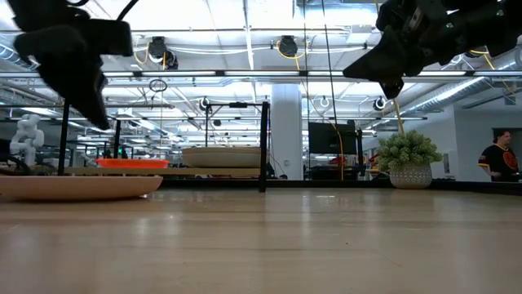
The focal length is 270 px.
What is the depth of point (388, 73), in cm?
37.3
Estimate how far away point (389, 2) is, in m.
0.371
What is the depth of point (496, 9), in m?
0.335
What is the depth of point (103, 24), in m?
0.329
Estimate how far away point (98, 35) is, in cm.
32.7
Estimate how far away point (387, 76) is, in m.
0.372
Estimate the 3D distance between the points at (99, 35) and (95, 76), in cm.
5.3
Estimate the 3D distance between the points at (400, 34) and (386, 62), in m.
0.037
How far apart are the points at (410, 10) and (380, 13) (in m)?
0.047
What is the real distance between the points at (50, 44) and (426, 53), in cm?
42.0
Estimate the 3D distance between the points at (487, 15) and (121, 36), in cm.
46.2
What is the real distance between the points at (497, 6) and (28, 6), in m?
0.560
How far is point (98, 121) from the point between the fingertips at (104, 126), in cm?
1.6
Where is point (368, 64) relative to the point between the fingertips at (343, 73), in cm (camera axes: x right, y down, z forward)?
2.8, -0.7, -1.7
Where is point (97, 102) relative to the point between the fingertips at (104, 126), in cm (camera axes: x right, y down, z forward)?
0.2, -2.9, -2.0
